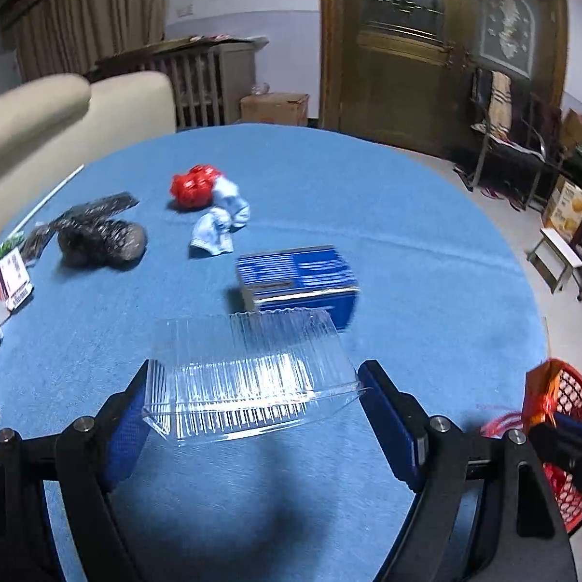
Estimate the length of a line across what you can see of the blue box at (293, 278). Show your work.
True size ≈ 10.1 cm
Opposite edges: (236, 264), (358, 294)
Size in the image = √((358 - 236)² + (294 - 264)²) = 126 px
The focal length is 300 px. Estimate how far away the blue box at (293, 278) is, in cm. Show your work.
Depth = focal length · true size / size in the image = 300 · 10.1 / 126 = 24.0 cm
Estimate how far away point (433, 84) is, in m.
1.630
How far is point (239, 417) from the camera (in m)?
0.122
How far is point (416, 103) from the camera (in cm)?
181.7
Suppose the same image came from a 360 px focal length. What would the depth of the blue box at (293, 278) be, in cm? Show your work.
Depth = focal length · true size / size in the image = 360 · 10.1 / 126 = 28.9 cm
